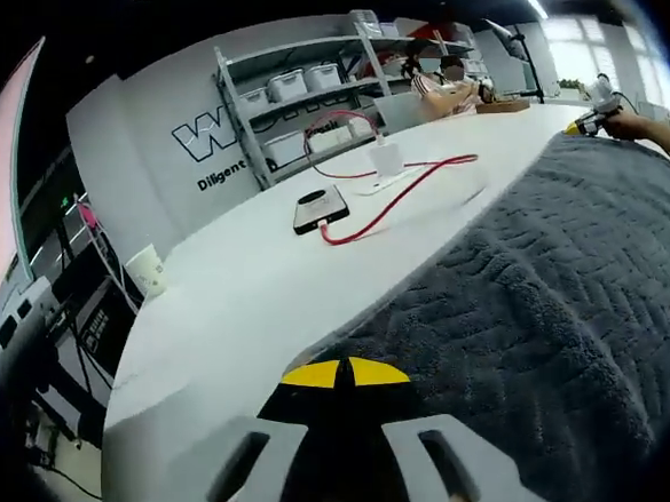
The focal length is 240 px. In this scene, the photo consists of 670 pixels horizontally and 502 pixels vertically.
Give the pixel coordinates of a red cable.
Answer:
(402,194)

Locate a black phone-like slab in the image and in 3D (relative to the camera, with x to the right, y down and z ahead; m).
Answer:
[320,209], at (-0.022, -0.060, 0.349)

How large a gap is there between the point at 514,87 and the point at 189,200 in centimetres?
566.7

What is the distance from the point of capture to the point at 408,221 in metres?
0.24

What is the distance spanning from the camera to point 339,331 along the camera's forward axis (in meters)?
0.14

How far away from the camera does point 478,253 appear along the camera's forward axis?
15.0 centimetres

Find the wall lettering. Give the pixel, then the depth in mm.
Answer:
(215,151), 2076 mm

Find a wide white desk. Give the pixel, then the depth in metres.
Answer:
(255, 288), 0.240 metres

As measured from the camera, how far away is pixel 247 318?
19.8 centimetres

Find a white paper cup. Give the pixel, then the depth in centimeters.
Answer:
(148, 270), 33.8 centimeters

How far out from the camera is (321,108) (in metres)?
2.47

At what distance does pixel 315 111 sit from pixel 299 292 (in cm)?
278.9

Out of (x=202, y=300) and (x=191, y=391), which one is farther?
(x=202, y=300)

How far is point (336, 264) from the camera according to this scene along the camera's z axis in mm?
222

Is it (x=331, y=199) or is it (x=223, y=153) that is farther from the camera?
(x=223, y=153)

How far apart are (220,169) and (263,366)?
97.08 inches

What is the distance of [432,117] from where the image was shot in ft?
4.03

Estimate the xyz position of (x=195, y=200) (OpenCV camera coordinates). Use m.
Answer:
(-1.405, -0.506, 2.105)

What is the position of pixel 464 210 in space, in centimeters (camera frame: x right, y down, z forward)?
(12.9, -4.0, 21.5)

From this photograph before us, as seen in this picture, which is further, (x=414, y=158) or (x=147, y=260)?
(x=414, y=158)

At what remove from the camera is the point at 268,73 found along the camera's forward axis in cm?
202.6

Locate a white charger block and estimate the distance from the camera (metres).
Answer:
(387, 160), 0.390 metres

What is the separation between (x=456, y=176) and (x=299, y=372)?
317 mm
